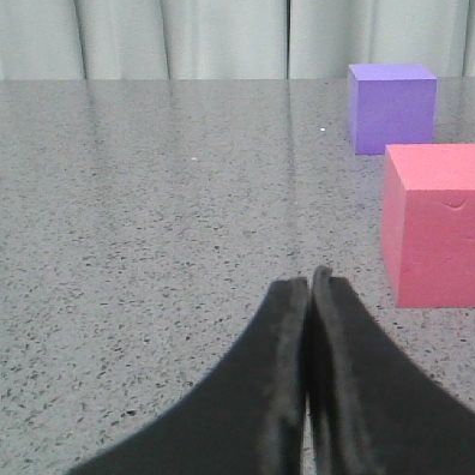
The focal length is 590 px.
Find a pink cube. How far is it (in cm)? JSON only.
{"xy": [460, 202], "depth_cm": 25.0}
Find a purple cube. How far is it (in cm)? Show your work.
Location: (391, 94)
Opposite edges: (349, 109), (434, 109)
Apparent size = 434 - 349 = 85 px
Physical size ≈ 6.5 cm
Distance = focal length * physical size / apparent size = 590 * 6.5 / 85 = 45.1 cm
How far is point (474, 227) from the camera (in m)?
0.26
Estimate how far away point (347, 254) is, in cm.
31.6
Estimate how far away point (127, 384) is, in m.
0.23
